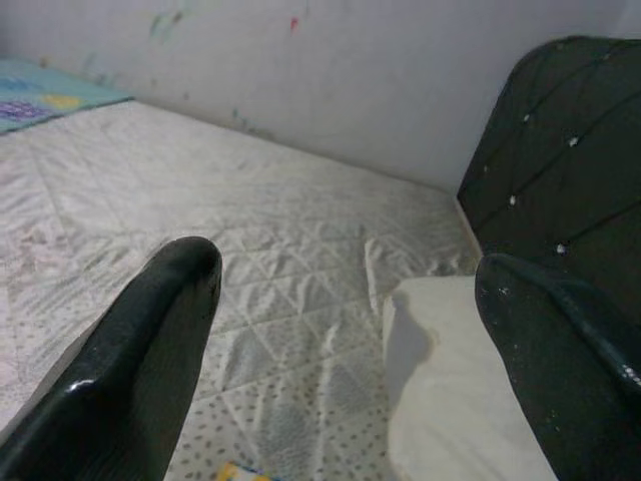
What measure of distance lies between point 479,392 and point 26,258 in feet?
2.245

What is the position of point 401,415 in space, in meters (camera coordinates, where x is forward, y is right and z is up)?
(0.464, 0.088, -0.200)

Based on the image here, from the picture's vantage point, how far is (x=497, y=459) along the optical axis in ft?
1.225

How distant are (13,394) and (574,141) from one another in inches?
38.97

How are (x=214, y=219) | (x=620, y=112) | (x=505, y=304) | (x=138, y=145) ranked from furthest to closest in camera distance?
(x=138, y=145)
(x=214, y=219)
(x=620, y=112)
(x=505, y=304)

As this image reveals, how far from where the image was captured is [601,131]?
2.431ft

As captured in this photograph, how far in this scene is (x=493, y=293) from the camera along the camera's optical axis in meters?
0.093

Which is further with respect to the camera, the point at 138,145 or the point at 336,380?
the point at 138,145

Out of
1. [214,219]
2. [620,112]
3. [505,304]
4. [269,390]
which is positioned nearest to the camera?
[505,304]

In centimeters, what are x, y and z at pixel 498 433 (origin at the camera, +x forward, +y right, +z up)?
(39.3, 16.9, -18.7)

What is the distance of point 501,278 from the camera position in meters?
0.089

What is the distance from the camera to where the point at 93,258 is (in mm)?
678

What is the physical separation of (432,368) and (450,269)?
50.7 cm

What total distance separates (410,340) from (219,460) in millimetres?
281

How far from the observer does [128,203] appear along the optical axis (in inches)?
33.55

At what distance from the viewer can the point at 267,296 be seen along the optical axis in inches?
27.99

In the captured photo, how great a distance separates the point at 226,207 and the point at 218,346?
0.433m

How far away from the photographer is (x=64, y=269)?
0.641 meters

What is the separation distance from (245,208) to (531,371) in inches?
36.19

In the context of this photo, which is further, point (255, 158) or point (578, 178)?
point (255, 158)

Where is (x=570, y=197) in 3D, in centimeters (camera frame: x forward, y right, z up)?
(77.2, 46.9, 8.2)

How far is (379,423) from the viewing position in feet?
1.801
